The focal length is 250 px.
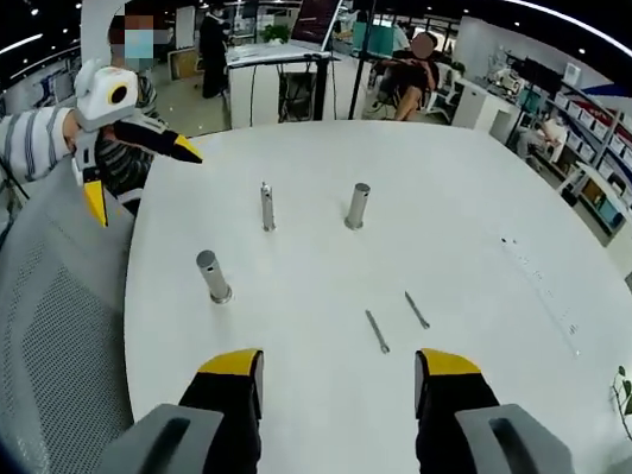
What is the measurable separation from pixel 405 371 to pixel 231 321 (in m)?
0.183

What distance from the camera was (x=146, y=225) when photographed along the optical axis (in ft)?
1.036

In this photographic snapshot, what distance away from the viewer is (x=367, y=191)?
11.86 inches

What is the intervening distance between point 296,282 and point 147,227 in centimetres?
23.8

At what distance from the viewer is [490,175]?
21.21 inches

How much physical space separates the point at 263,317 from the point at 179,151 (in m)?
0.227

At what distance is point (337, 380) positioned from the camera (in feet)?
0.675

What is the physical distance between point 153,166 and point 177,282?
304 millimetres

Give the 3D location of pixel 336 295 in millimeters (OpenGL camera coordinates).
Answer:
(23, -64, -270)

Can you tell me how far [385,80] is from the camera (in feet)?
6.361

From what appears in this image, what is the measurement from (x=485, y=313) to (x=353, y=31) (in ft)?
6.712

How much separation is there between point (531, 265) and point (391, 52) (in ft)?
5.513

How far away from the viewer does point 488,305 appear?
0.270m

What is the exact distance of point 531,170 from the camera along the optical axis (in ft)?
2.191

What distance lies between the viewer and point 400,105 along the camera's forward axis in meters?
1.802

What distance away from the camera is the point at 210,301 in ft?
0.820

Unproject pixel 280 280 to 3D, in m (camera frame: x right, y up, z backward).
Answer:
(-0.039, -0.049, -0.277)

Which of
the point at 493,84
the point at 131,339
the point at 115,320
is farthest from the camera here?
the point at 493,84

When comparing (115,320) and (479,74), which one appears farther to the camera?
(479,74)

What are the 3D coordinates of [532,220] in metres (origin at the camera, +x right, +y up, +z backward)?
(0.508, 0.043, -0.430)

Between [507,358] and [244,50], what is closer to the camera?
[507,358]

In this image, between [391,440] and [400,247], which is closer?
[391,440]

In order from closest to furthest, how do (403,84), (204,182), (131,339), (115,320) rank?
1. (131,339)
2. (115,320)
3. (204,182)
4. (403,84)
